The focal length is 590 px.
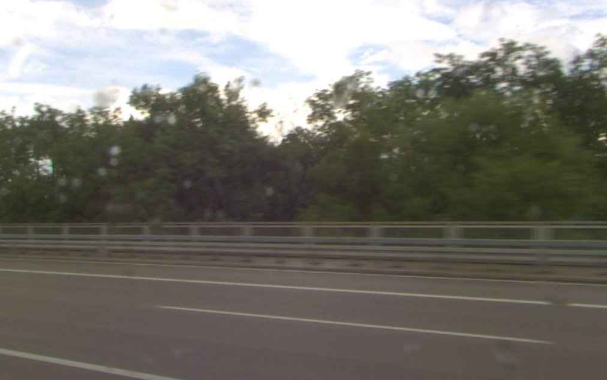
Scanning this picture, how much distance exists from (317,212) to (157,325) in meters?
26.0

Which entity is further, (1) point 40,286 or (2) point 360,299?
(1) point 40,286

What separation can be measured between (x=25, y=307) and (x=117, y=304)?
5.28 ft

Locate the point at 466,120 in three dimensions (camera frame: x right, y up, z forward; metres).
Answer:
(6.87, 2.83, 26.13)

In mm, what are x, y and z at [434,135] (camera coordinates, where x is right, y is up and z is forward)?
(5271, 2116, 24718)

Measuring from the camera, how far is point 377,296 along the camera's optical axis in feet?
39.9

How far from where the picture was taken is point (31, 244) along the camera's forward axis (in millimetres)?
24955

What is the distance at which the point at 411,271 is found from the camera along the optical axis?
1690cm

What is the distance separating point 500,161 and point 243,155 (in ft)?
51.9

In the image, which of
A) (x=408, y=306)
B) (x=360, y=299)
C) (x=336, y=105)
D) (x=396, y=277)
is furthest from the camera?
(x=336, y=105)

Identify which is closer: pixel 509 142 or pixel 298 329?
pixel 298 329

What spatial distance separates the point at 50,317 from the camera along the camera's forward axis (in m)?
8.98

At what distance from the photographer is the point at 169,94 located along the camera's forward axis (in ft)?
132

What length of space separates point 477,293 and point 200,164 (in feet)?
77.3

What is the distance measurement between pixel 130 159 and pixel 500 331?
24352mm

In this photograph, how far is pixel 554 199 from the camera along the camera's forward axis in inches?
846

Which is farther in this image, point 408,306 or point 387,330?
point 408,306

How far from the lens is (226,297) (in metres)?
11.7

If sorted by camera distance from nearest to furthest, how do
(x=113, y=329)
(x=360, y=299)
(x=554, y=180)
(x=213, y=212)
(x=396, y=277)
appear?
(x=113, y=329), (x=360, y=299), (x=396, y=277), (x=554, y=180), (x=213, y=212)

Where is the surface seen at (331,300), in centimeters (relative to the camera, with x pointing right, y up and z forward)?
(51, -203, 1127)

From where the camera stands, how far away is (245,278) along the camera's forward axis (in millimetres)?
15733

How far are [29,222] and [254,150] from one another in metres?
14.2

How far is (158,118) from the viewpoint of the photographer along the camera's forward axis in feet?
122
